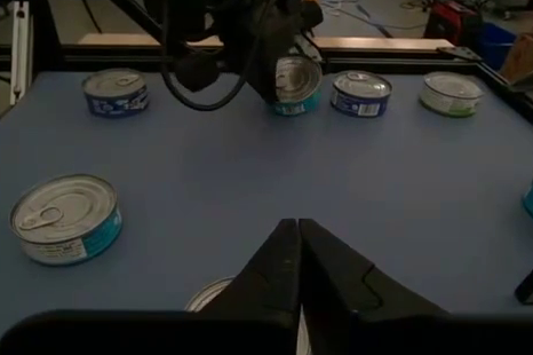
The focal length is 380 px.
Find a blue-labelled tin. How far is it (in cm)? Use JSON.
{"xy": [116, 89], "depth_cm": 49.1}
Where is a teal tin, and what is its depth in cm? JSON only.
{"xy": [299, 72], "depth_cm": 52.3}
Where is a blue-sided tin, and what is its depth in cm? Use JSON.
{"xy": [65, 214], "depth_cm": 31.5}
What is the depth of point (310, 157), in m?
0.443
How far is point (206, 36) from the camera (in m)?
0.398
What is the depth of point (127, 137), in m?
0.459
